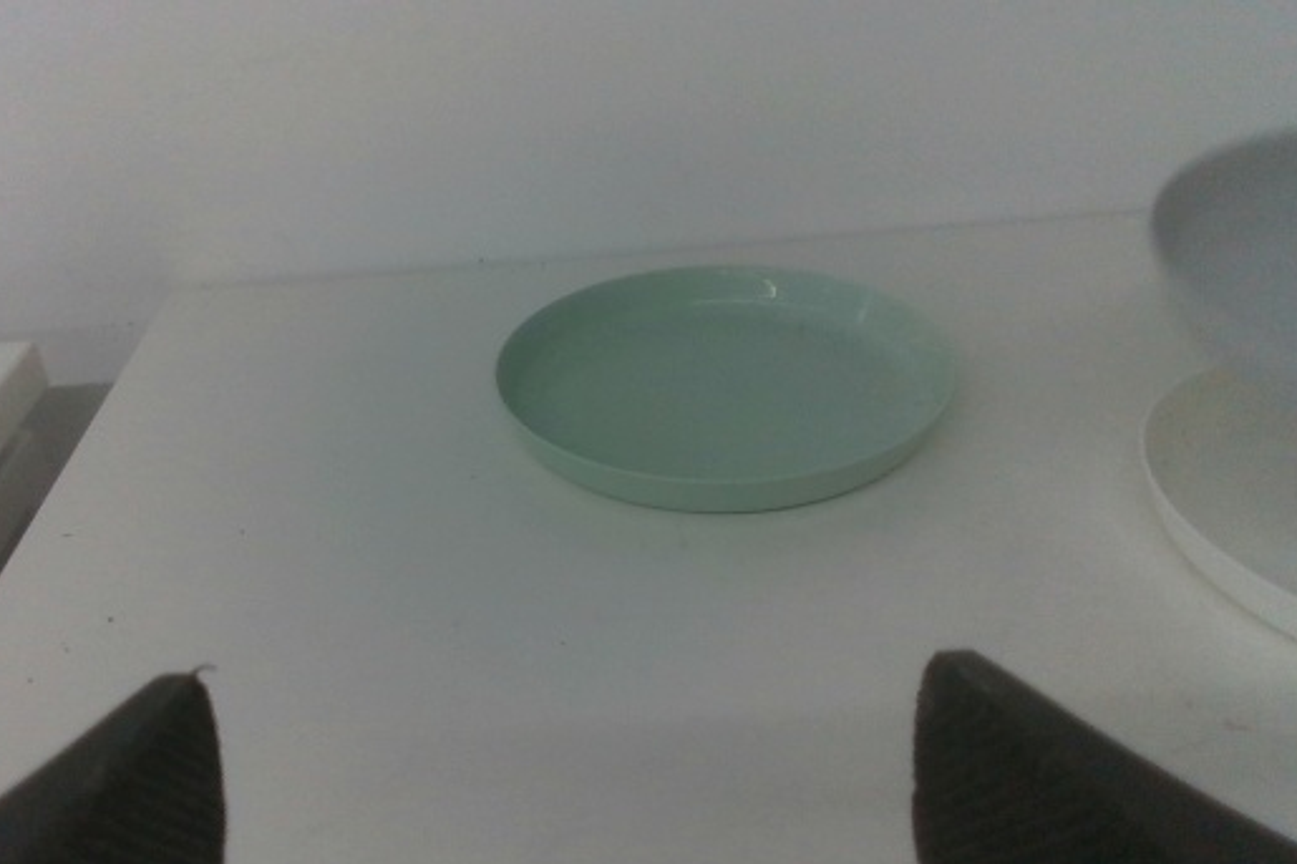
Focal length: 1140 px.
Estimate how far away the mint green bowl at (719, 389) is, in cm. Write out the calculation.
Physical span ≈ 18.1 cm
Opposite edges: (499, 389), (953, 389)
Apparent span = 953 - 499 = 454 px
Distance = focal length × physical span / apparent span = 1140 × 18.1 / 454 = 45.4 cm
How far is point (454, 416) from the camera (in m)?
0.481
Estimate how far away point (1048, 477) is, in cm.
40.8
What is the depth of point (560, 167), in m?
0.598
